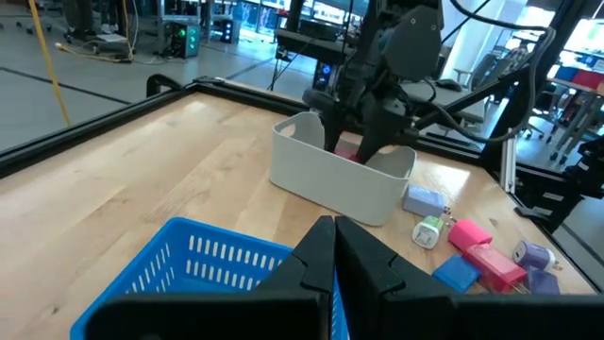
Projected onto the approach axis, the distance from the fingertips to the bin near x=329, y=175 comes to 289 millimetres.
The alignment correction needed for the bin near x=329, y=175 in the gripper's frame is 23 millimetres right and 88 millimetres down.
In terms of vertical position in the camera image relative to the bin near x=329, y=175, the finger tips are further down.
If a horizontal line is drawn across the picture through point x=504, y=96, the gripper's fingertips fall below it.
